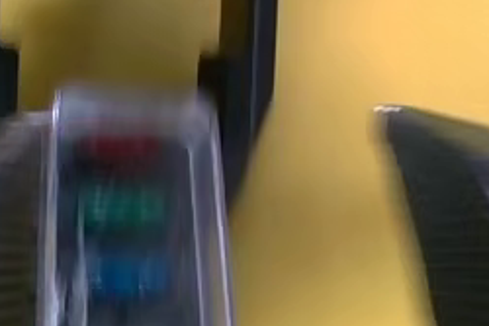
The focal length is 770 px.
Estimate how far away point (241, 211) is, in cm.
19.5
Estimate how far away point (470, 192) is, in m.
0.075
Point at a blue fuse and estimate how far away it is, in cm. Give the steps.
Position in the image: (118, 276)
Opposite edges: (88, 278), (167, 278)
Span in pixels = 167 − 88 = 79 px
Actual span ≈ 1.6 cm
Distance = focal length × actual span ÷ span in pixels = 770 × 1.6 ÷ 79 = 15.6 cm
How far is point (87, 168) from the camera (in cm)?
16.6
